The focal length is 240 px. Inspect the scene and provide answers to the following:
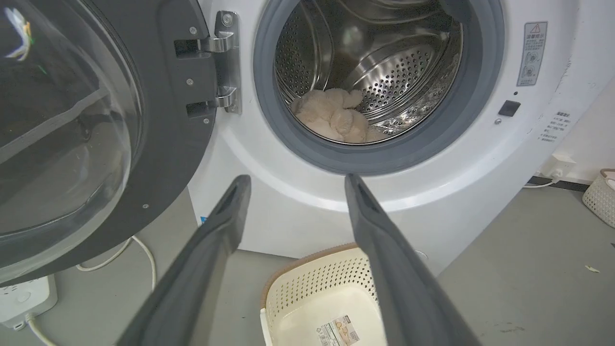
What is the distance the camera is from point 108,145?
0.681 ft

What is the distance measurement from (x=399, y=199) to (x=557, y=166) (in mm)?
994

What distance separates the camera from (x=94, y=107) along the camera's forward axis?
0.19 m

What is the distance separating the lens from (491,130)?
35.5 cm

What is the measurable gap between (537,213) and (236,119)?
1.16 m

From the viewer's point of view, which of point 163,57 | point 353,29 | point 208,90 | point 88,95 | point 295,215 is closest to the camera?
point 88,95

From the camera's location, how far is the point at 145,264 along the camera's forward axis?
57.8 centimetres

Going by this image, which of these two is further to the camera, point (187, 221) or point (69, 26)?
point (187, 221)

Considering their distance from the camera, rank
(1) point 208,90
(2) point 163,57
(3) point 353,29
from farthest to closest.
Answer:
(3) point 353,29 → (1) point 208,90 → (2) point 163,57

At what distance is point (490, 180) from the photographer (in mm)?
386

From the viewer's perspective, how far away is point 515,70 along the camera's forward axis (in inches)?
11.81

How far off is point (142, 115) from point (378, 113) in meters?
0.57

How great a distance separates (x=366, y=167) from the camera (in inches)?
16.83

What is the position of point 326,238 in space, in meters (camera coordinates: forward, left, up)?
(0.533, -0.053, -0.162)

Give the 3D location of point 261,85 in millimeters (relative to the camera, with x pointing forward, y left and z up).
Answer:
(353, 63, 123)

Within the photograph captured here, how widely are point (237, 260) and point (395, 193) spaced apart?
1.395 feet

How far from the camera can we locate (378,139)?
583mm

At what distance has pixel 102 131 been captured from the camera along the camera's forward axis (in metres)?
0.20

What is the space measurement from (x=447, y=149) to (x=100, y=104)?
453 millimetres

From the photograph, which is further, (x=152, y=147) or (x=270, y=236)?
(x=270, y=236)

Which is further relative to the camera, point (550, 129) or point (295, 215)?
point (295, 215)

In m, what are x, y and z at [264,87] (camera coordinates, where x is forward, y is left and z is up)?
(0.354, 0.058, 0.121)

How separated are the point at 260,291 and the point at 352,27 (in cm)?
71.1
